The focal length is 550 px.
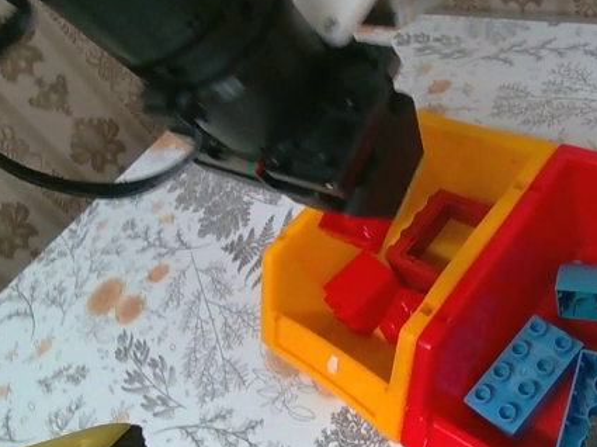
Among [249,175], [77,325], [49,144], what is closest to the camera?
[249,175]

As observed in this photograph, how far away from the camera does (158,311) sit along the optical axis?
47.1 cm

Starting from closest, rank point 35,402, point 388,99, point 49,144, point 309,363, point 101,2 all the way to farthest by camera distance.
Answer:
point 101,2, point 388,99, point 309,363, point 35,402, point 49,144

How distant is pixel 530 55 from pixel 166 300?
1.256 ft

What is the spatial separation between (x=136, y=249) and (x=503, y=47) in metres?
0.395

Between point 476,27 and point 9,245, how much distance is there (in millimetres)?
564

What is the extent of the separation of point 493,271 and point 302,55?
0.475 feet

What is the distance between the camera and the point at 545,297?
1.034 ft

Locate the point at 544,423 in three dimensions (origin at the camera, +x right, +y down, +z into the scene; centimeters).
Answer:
(12.9, 10.5, 27.2)

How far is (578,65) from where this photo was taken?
1.434 ft

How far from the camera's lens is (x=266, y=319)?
351mm

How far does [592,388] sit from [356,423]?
0.137m

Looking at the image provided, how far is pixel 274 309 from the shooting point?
1.138 ft

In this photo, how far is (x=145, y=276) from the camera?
1.675 ft

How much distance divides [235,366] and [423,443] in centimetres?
17.1

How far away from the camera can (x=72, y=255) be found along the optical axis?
58.4 centimetres

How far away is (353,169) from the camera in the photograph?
0.640ft

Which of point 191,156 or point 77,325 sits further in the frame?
point 77,325

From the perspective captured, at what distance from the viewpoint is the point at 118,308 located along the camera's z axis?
1.631ft

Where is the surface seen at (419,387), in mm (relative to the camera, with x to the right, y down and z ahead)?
(59, 80, 260)

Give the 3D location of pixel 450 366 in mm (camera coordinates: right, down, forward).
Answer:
(76, 71, 265)

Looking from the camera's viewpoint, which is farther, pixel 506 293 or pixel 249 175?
pixel 506 293

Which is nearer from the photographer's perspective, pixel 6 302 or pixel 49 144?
pixel 6 302
